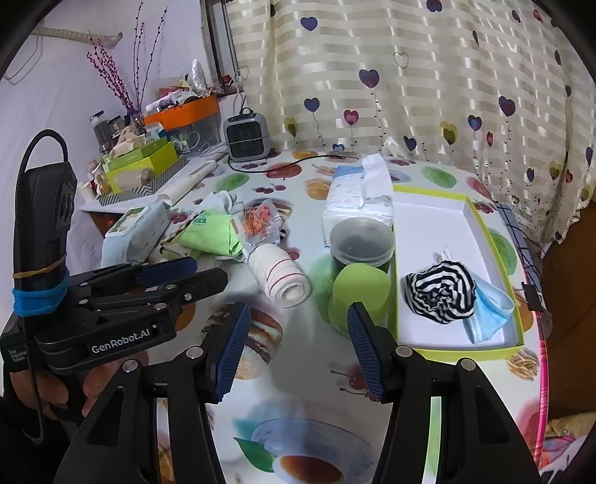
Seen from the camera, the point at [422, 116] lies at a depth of 20.3 inches.
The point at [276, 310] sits 9.7 inches from the camera.
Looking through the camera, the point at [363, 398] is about 6.5 inches away.
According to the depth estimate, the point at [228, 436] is 5.8 inches from the camera.
